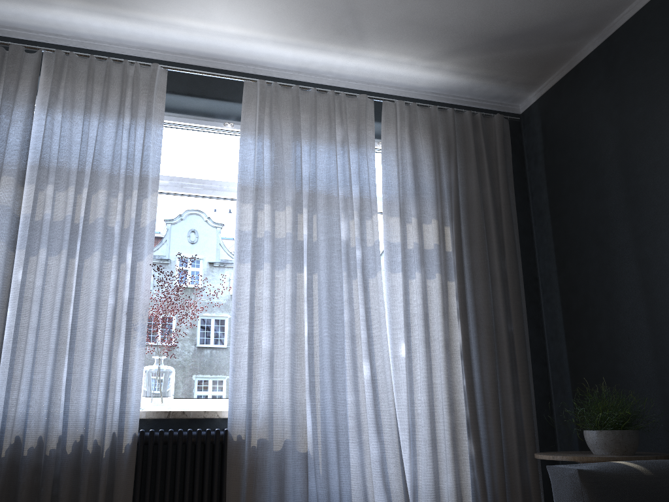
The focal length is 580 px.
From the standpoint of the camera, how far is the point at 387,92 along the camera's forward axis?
3.98m

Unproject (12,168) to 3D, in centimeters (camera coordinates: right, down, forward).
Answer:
(-169, -48, 304)

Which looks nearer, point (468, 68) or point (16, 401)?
point (16, 401)

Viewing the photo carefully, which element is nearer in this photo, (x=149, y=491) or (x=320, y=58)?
(x=149, y=491)

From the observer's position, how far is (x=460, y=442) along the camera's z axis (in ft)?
10.6

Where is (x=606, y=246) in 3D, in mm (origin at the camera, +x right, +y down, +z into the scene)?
(1567, -82, 3335)

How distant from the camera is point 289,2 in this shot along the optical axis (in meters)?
3.20

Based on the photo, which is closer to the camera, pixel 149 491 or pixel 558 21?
pixel 149 491

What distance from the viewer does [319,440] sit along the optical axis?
118 inches

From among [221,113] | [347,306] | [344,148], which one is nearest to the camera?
[347,306]

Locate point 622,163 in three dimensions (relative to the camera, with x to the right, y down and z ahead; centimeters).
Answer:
(162, -55, 326)

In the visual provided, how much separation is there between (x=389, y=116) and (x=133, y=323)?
2023 millimetres

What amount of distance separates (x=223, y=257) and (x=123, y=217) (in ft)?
2.35

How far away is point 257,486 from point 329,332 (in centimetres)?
88

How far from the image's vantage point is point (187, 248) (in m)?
3.54

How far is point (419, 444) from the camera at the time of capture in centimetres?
316

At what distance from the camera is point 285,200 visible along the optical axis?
338cm

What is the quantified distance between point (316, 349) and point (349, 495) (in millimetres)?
760

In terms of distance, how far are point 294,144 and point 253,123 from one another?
276 millimetres

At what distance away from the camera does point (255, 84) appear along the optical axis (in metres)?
3.53

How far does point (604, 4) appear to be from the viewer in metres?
3.24

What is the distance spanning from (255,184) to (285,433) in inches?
54.6

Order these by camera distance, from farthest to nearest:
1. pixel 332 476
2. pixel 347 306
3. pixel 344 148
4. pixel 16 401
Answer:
pixel 344 148, pixel 347 306, pixel 332 476, pixel 16 401
